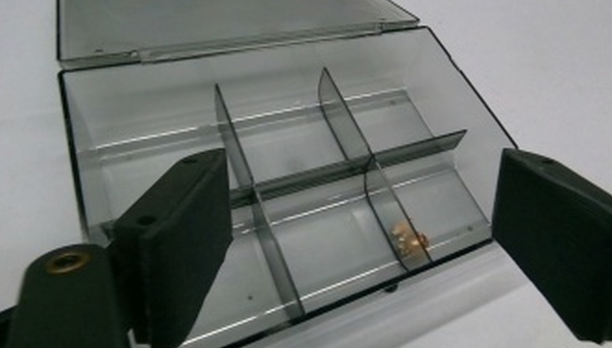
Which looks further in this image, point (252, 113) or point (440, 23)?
point (440, 23)

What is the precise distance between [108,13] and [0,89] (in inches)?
2.71

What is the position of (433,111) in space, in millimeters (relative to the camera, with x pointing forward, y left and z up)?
(235, -76, 37)

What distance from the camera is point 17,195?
18.0 centimetres

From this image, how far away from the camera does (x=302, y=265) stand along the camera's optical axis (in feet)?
0.604

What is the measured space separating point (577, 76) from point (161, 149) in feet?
1.013

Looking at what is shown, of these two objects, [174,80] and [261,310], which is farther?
[174,80]

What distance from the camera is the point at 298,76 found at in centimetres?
24.4

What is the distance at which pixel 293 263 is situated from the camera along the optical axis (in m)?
0.184

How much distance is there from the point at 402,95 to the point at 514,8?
0.176 m

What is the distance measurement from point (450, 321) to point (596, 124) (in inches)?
7.86

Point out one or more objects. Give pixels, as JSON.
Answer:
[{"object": "box", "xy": [269, 191]}]

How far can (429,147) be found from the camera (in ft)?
0.713

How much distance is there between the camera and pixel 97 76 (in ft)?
0.597

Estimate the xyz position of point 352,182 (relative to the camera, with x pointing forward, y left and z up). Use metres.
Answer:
(0.211, -0.025, -0.004)

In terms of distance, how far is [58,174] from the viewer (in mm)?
188

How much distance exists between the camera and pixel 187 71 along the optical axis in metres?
0.209

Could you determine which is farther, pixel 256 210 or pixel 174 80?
pixel 174 80
